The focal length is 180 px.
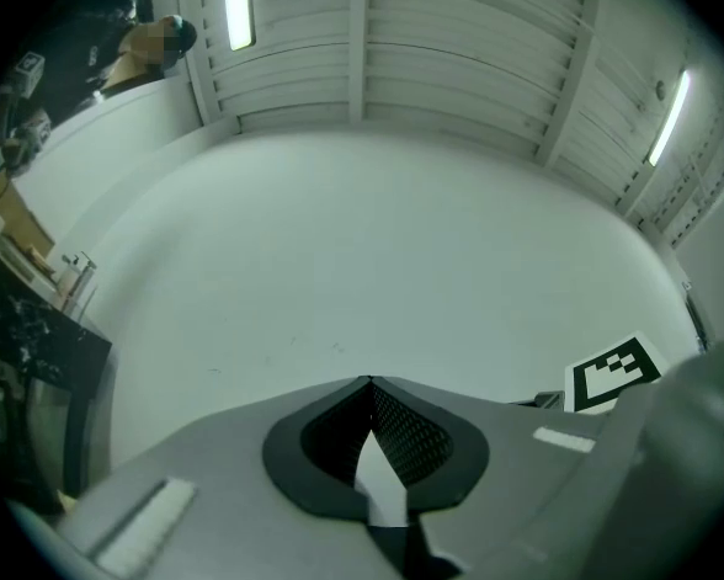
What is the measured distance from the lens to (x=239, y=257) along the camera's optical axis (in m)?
0.39

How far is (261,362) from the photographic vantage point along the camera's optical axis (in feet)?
0.87

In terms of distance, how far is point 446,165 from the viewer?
0.74 m

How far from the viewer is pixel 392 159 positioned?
0.74 metres

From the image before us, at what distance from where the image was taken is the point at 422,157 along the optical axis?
78.7cm

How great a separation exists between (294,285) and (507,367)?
0.42m

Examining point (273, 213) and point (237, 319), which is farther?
point (273, 213)

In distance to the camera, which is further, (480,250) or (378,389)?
(480,250)

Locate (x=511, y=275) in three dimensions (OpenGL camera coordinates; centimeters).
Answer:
(35.5, 3.5, -36.6)

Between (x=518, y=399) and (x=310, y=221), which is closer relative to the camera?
(x=518, y=399)

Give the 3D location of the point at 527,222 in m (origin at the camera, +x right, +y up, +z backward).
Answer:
(0.588, 0.242, -0.500)

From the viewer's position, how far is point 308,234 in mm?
431

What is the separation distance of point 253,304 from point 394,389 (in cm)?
32.4

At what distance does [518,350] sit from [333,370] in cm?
33.0

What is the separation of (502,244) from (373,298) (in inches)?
15.85

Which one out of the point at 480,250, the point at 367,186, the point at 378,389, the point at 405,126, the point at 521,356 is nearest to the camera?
the point at 378,389

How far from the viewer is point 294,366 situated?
26.6cm

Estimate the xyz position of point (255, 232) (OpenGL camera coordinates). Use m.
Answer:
(-0.280, 0.151, -0.440)

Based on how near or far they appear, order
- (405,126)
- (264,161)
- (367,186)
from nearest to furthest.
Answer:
(367,186) → (264,161) → (405,126)

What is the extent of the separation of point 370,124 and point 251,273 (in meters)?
1.64

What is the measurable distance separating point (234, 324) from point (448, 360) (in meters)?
0.37

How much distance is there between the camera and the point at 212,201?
55.8cm

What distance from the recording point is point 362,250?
0.40 meters
